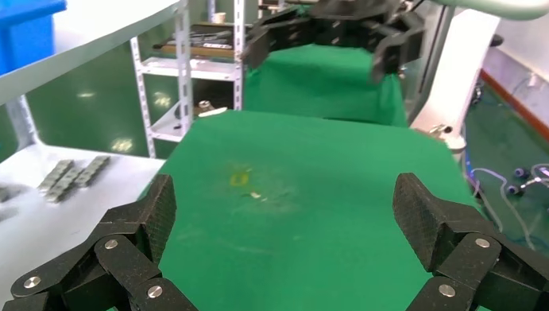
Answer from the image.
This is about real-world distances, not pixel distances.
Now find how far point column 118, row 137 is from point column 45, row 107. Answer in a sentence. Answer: A straight line from point column 45, row 107 to point column 118, row 137 would be 80.0 cm long.
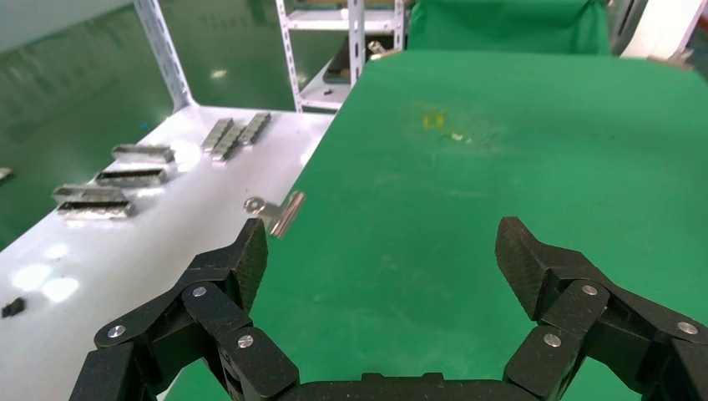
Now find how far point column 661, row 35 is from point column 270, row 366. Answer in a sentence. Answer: A straight line from point column 270, row 366 to point column 661, row 35 would be 205.7 cm long.
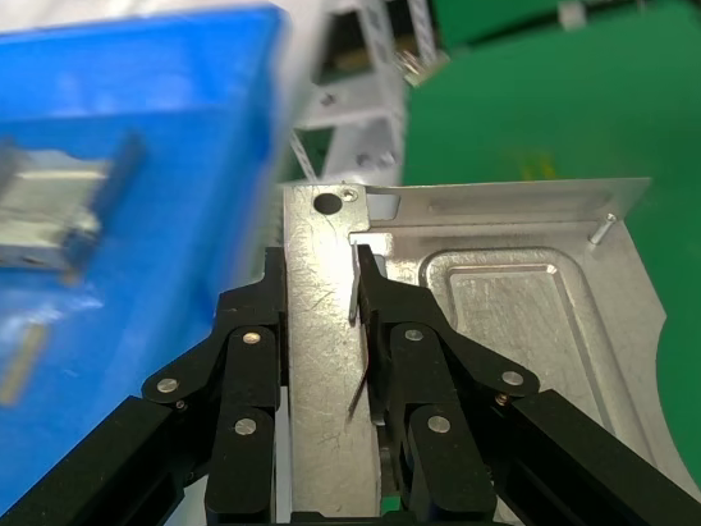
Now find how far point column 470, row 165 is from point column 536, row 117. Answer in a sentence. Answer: A straight line from point column 536, row 117 to point column 470, row 165 would be 13.4 cm long.
